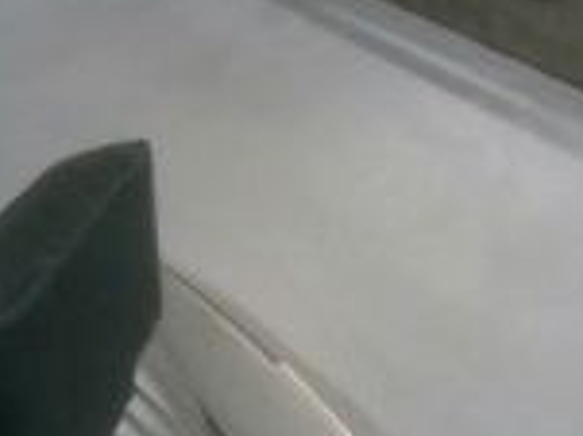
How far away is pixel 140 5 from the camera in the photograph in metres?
0.34

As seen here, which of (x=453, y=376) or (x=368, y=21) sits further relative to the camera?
(x=368, y=21)

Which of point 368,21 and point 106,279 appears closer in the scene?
point 106,279

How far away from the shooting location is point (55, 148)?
0.29m

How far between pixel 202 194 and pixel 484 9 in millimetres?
111

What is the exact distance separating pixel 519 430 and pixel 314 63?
153 millimetres

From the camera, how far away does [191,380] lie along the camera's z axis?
21.5 cm

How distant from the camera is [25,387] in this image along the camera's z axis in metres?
0.07

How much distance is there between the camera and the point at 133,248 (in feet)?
0.30

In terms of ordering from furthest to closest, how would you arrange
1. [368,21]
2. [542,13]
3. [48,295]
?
[368,21] > [542,13] > [48,295]

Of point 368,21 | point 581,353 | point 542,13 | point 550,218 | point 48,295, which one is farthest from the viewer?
point 368,21

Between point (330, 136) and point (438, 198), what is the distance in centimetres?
4.5

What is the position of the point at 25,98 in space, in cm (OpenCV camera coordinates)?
(-9.6, -4.4, 31.1)

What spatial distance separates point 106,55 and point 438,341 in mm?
178

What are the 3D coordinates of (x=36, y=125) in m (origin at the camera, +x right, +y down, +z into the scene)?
(-0.088, -0.033, 0.300)

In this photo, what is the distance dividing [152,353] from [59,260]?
15.3 cm

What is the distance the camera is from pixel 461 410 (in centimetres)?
19.9

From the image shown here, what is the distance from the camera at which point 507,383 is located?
0.20 m

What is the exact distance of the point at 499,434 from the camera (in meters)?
0.19

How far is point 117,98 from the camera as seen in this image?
0.992 ft

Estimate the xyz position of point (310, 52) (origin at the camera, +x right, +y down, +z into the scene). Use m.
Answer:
(0.007, -0.061, 0.303)

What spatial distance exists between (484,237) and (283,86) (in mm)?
97

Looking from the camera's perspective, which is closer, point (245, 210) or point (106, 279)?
point (106, 279)
